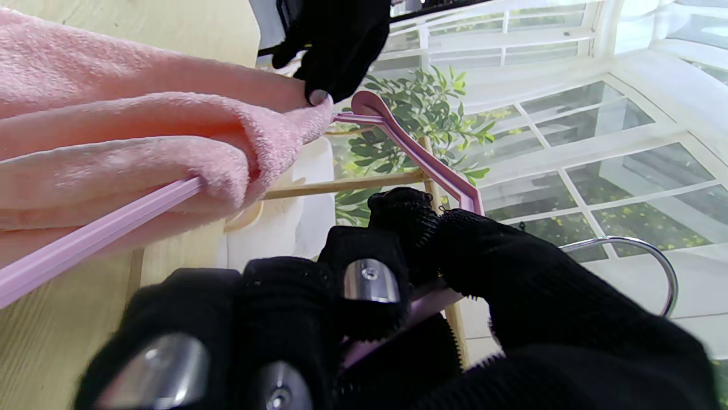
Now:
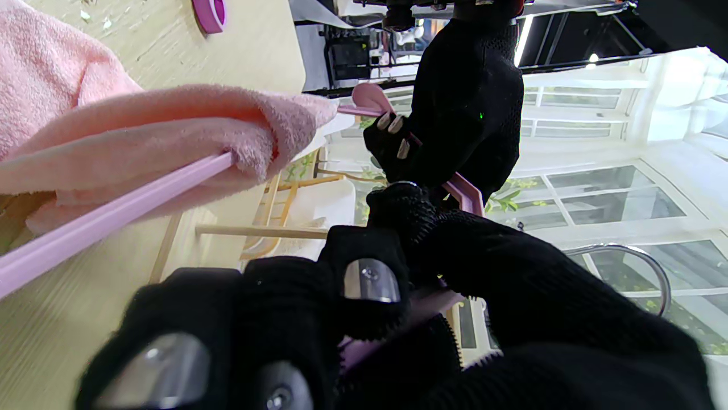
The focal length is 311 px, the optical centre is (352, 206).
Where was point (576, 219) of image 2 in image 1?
[551, 141]
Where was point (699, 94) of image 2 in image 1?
[661, 1]
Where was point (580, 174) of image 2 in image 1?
[552, 97]
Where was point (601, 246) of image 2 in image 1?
[577, 164]
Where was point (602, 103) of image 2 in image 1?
[568, 21]
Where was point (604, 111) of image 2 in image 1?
[571, 29]
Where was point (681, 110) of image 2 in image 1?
[645, 19]
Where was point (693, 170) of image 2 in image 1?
[660, 77]
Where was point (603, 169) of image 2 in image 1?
[573, 89]
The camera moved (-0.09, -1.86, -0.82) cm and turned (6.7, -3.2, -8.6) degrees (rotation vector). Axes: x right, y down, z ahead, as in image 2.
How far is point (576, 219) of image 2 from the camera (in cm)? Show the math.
In image 1: (551, 141)
Lens distortion: small
With the camera's turn undone = (551, 141) rotated by (-6.7, 3.2, 8.6) degrees = (579, 209)
Parallax in y = 209 - 219 = -10 px
Pixels from centre = 209 - 206 = 3 px
Depth = (focal length * move down - pixels from centre * move ahead) / parallax = (311 * (-1.86) - 3 * (-0.82)) / (-10) = (-578.46 - (-2.46)) / (-10) = -576 / (-10) = 57.6 cm
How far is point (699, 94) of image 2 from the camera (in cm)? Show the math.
In image 1: (661, 1)
Lens distortion: too large to triangulate
Estimated depth ~ 71.6 cm
